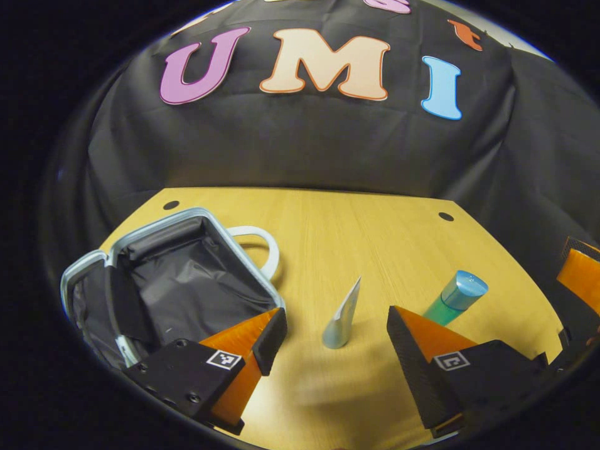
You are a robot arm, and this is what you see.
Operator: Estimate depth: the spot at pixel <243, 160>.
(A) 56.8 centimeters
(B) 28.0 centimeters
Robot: A
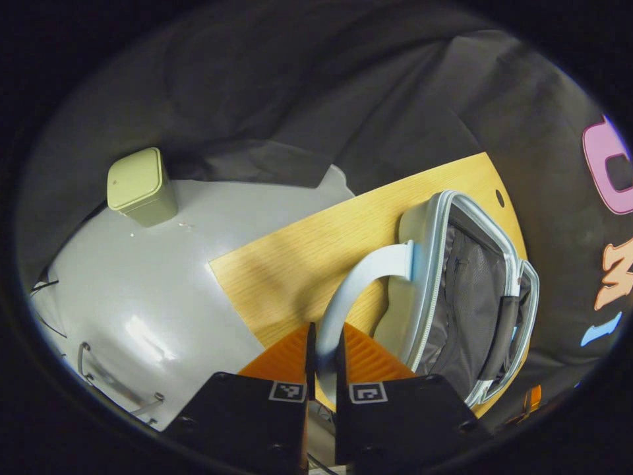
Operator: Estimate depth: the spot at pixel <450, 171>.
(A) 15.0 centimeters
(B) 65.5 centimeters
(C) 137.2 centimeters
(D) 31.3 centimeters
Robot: D
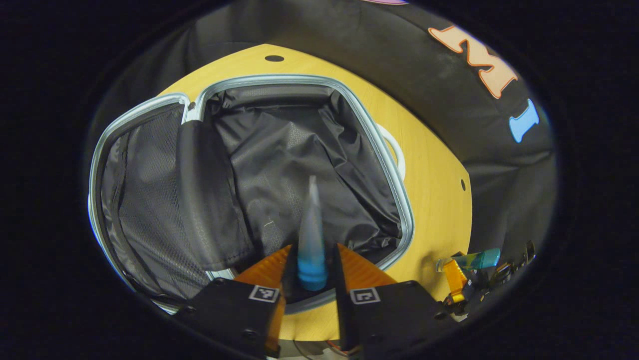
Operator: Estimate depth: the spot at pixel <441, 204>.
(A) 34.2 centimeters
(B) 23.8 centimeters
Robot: A
